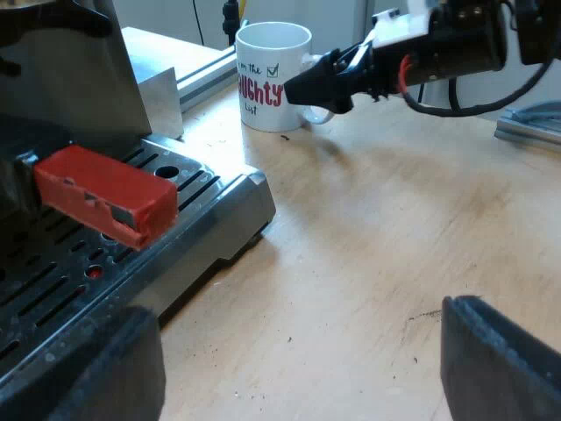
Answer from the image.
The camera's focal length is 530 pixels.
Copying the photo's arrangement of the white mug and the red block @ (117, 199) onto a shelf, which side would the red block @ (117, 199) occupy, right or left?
Left.
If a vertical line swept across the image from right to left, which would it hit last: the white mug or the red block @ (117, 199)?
The red block.
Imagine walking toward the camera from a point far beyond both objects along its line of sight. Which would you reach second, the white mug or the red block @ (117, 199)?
The red block.
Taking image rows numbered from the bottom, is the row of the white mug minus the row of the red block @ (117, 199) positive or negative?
Positive.
